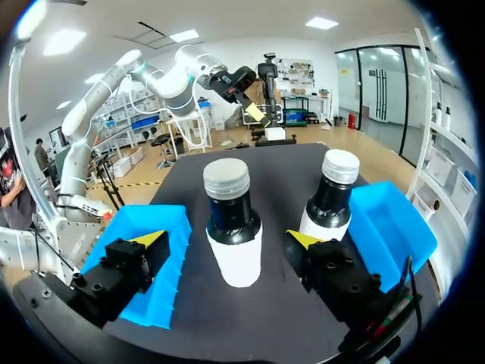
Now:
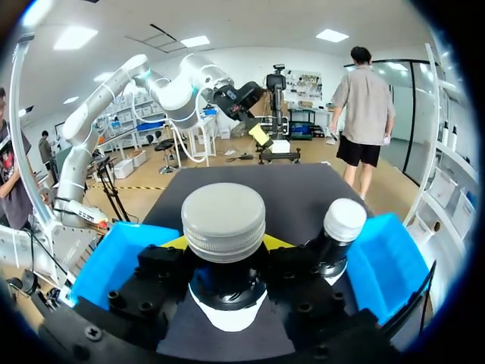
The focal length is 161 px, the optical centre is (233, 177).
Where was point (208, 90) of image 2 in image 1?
[204, 77]
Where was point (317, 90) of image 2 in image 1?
[309, 77]
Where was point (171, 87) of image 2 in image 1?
[168, 77]
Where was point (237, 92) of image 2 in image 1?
[232, 77]
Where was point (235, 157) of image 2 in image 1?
[231, 147]
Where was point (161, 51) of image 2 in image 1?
[151, 48]
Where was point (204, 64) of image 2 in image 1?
[199, 54]
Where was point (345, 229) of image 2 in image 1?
[342, 171]
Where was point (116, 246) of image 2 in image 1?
[122, 231]
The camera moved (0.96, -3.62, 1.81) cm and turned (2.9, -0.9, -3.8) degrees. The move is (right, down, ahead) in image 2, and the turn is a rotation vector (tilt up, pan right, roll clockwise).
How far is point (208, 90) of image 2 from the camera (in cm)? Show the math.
Same point in image 1: (204, 77)
Lens distortion: too large to triangulate
Depth by eye ≈ 37.4 cm
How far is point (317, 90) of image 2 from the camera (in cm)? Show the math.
Same point in image 1: (309, 77)
Lens distortion: too large to triangulate
Depth by eye ≈ 362.0 cm
